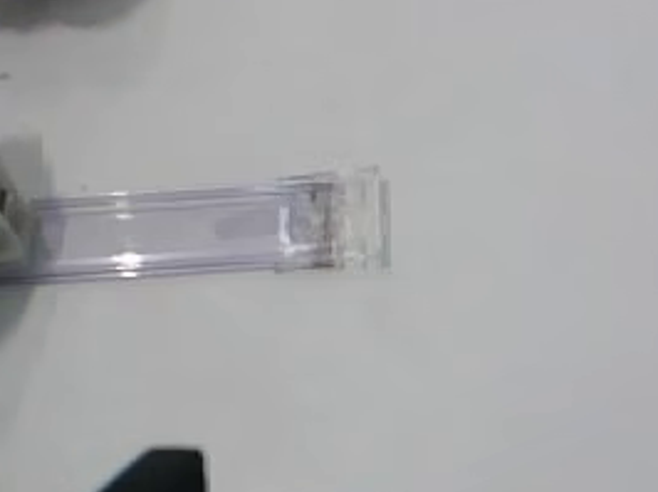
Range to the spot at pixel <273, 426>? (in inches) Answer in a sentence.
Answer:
It's roughly 14.6 inches from the lens.
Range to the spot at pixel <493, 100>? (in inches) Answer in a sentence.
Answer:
It's roughly 17.5 inches from the lens.
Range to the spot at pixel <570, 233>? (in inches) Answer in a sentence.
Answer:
It's roughly 15.9 inches from the lens.
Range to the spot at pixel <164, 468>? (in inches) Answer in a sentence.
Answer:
It's roughly 4.4 inches from the lens.
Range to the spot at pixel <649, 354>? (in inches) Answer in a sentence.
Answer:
It's roughly 14.6 inches from the lens.
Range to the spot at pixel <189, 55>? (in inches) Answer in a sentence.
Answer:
It's roughly 18.6 inches from the lens.
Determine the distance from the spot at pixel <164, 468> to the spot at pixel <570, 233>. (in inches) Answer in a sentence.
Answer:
That's roughly 12.1 inches.
